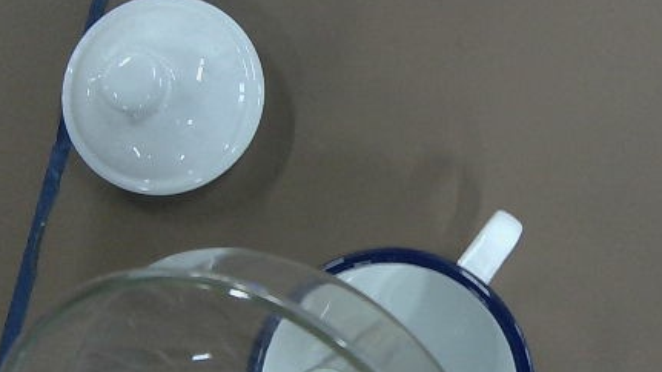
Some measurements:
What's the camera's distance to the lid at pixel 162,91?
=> 373 millimeters
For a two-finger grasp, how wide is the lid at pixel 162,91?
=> 106 millimeters
